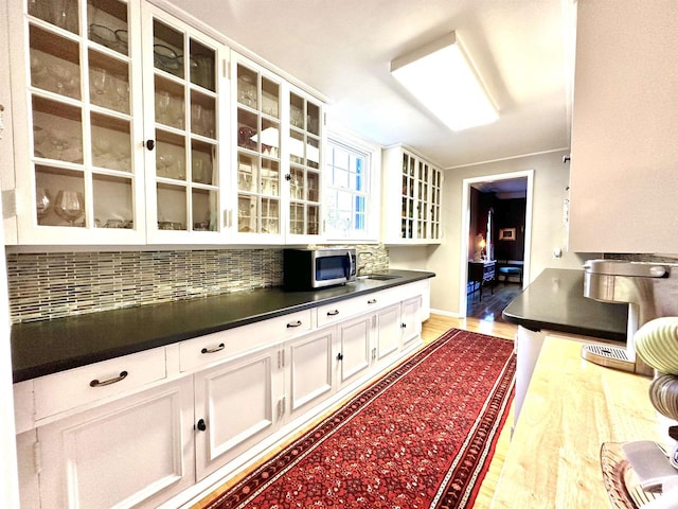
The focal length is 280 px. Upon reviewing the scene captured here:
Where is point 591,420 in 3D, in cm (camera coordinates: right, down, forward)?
(58, 38, 63)

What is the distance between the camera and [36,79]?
1036mm

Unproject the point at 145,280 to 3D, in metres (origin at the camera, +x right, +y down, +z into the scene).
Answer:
(-1.07, 0.14, 1.53)

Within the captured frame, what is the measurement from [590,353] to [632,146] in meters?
0.75

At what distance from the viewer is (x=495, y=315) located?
439 cm

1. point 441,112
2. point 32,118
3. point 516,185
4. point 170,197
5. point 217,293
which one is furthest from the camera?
point 516,185

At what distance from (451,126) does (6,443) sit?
3053 millimetres

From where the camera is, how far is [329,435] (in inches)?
65.3

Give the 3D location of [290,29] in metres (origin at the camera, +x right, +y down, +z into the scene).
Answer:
(-0.25, -1.19, 1.46)

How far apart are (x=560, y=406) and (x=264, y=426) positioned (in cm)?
139

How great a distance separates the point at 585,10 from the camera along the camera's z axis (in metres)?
0.60

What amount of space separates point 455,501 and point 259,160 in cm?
206

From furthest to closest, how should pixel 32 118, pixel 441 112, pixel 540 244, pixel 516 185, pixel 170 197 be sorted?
pixel 516 185, pixel 540 244, pixel 441 112, pixel 170 197, pixel 32 118

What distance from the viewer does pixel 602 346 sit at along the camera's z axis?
101cm

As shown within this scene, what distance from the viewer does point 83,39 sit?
1111 millimetres

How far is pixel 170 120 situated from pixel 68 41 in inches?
16.1

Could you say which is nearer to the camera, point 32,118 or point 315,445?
point 32,118

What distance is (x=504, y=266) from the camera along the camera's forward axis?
8102 millimetres

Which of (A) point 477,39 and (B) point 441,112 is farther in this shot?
(B) point 441,112

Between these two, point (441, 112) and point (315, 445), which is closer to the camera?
point (315, 445)

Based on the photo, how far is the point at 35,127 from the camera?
1045 millimetres

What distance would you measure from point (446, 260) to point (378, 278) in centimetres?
190

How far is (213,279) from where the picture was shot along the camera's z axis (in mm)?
1825
